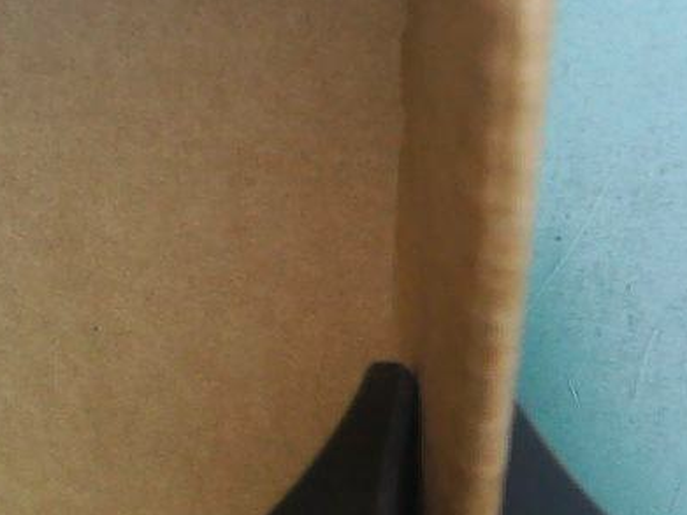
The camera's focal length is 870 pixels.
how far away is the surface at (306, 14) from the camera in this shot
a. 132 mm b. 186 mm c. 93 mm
b.

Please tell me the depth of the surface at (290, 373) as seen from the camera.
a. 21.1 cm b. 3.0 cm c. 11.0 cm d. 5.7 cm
a.

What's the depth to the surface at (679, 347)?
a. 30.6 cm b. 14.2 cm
a.

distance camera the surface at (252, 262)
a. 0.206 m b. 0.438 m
a.

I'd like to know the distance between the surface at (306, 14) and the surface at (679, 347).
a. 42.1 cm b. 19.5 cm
b.

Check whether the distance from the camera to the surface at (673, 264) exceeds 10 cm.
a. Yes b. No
a.

